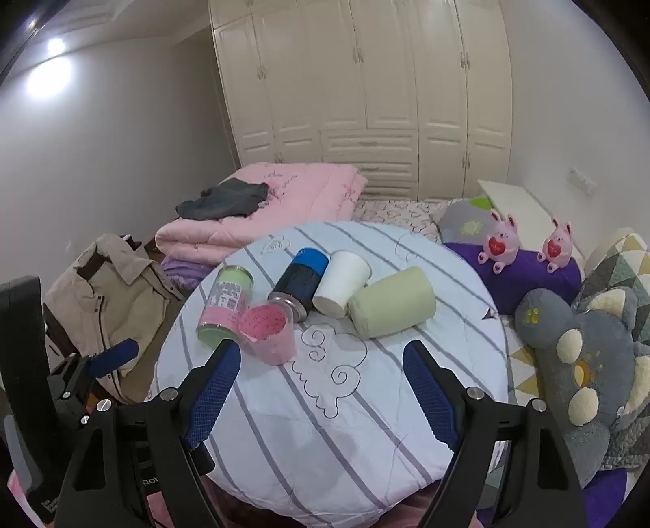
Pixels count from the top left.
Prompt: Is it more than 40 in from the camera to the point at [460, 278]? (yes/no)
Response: No

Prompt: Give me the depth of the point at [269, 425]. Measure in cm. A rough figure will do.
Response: Approx. 25 cm

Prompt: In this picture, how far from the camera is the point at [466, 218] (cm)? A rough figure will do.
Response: Approx. 105 cm

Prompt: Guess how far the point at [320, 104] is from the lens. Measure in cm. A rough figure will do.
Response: Approx. 158 cm

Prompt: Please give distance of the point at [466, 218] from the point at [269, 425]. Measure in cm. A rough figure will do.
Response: Approx. 121 cm

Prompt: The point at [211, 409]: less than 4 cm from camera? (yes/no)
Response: No

